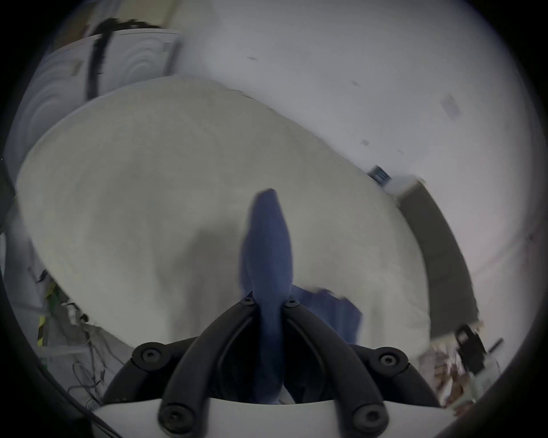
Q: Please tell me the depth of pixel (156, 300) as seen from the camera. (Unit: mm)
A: Relative to the camera, pixel (156, 300) sits at a depth of 175 mm.
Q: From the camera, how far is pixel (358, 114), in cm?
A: Pixel (358, 114) appears at a camera distance of 84.1 cm.
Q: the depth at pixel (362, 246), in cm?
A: Pixel (362, 246) has a depth from the camera of 49.3 cm.
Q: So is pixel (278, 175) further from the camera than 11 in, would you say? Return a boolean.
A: true
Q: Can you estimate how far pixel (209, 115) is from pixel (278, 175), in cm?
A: The estimated distance from pixel (209, 115) to pixel (278, 175) is 36.1 cm.
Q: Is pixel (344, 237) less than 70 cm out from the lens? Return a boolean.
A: true
